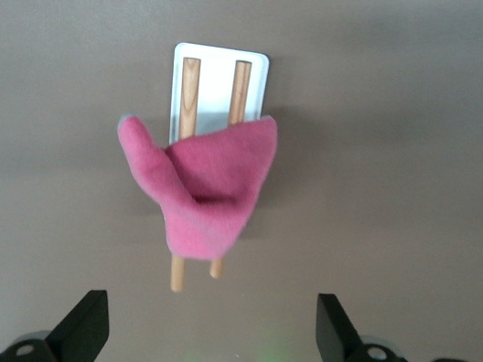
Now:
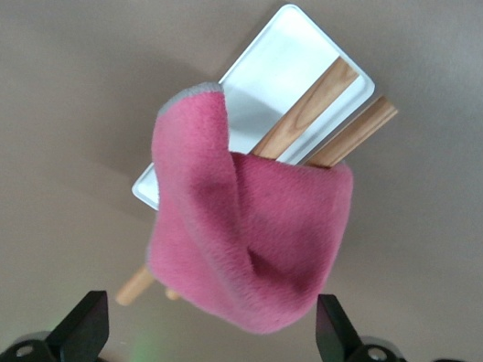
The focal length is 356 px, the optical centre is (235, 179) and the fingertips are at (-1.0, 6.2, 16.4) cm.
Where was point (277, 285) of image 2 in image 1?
[217, 204]
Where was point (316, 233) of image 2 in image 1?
[239, 164]
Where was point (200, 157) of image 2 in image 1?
[137, 155]
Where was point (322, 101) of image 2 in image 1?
[187, 85]
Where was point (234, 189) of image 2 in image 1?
[168, 164]
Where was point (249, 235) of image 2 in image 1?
[197, 187]
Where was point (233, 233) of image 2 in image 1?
[173, 187]
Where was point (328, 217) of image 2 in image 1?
[242, 150]
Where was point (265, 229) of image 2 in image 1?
[205, 178]
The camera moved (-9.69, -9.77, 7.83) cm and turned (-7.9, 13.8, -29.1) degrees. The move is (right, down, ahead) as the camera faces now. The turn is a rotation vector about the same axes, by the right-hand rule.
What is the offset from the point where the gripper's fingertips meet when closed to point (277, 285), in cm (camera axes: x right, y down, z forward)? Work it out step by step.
Match in image 1: (217, 204)
Lens distortion: small
Corrected for the turn = (217, 204) rotated by (7.9, -13.8, 29.1) degrees = (134, 122)
Shift in y = 122 - 285 = -163 px
Pixels from centre = 122 - 179 = -57 px
Depth = (focal length × move down - pixels from centre × move ahead) / shift = (356 × (-9.77) - (-57) × 7.83) / (-163) = (-3478.12 - (-446.31)) / (-163) = -3031.81 / (-163) = 18.6 cm
Right of the camera = (x - centre x) × depth / focal length = (277 - 235) × 18.6 / 356 = 2.2 cm
Down from the camera = (y - centre y) × depth / focal length = (285 - 179) × 18.6 / 356 = 5.5 cm
Offset = (right, down, depth) - fingertips = (2.2, 5.5, 18.6) - (-1.0, 6.2, 16.4) = (3.2, -0.7, 2.2) cm
Between the fingers? no
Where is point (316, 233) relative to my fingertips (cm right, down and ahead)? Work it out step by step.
Match in image 1: (239, 164)
Lens distortion: small
Corrected for the turn = (239, 164) rotated by (7.9, -13.8, 29.1) degrees = (175, 97)
Shift in x = 175 - 316 = -141 px
Pixels from centre = 175 - 235 = -60 px
Depth = (focal length × move right - pixels from centre × move ahead) / shift = (356 × (-9.69) - (-60) × 7.83) / (-141) = (-3449.64 - (-469.8)) / (-141) = -2979.84 / (-141) = 21.1 cm
Right of the camera = (x - centre x) × depth / focal length = (316 - 235) × 21.1 / 356 = 4.8 cm
Down from the camera = (y - centre y) × depth / focal length = (233 - 179) × 21.1 / 356 = 3.2 cm
Offset = (right, down, depth) - fingertips = (4.8, 3.2, 21.1) - (-1.0, 6.2, 16.4) = (5.8, -3.0, 4.7) cm
Between the fingers? no
